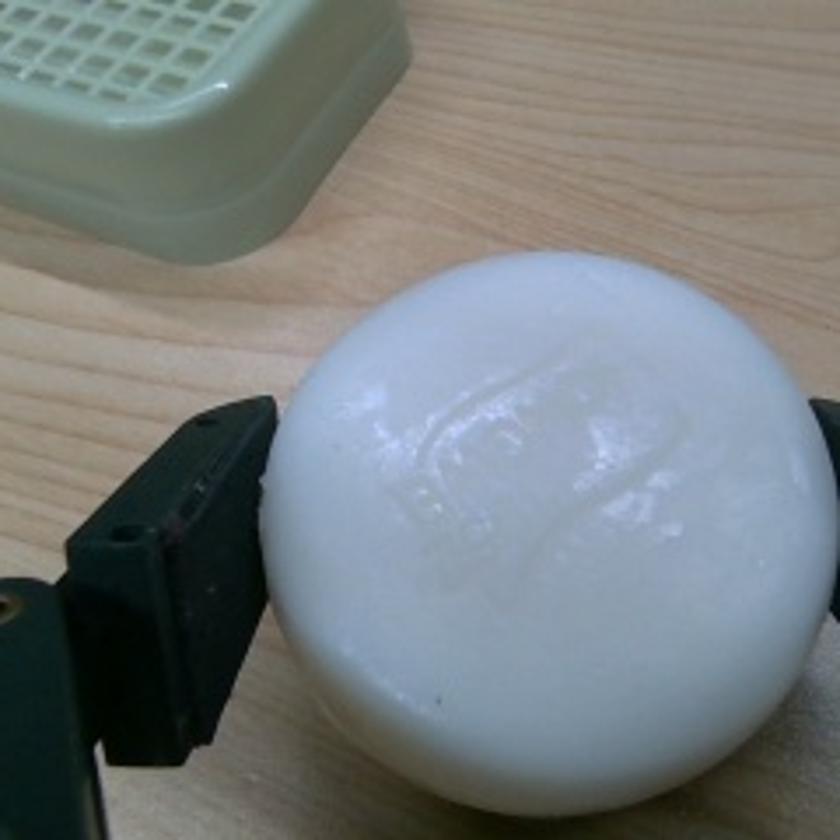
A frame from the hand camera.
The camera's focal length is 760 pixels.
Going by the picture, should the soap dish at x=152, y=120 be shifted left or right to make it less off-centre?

Right.

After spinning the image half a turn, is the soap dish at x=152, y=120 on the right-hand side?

Yes.

